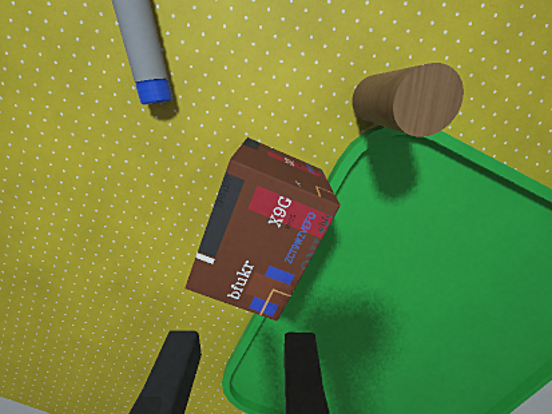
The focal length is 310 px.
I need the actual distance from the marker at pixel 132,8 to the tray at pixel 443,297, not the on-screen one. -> The 3D distance between the marker at pixel 132,8 and the tray at pixel 443,297 comes to 0.262 metres.
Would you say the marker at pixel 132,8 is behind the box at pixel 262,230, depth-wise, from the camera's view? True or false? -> True.
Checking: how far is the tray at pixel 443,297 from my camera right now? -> Along the camera's viewing axis, the tray at pixel 443,297 is 0.225 metres out.
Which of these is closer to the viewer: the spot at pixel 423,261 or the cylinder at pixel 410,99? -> Comparing the spot at pixel 423,261 and the cylinder at pixel 410,99, the smaller distance from the camera belongs to the cylinder at pixel 410,99.
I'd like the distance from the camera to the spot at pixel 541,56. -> By my estimate, the spot at pixel 541,56 is 0.179 metres from the camera.
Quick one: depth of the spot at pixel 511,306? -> In camera coordinates, the spot at pixel 511,306 has a depth of 0.227 metres.
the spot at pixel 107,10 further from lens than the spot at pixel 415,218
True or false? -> False.
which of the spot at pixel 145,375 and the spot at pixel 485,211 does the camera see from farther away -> Measured from the camera, the farther of the spot at pixel 145,375 and the spot at pixel 485,211 is the spot at pixel 145,375.
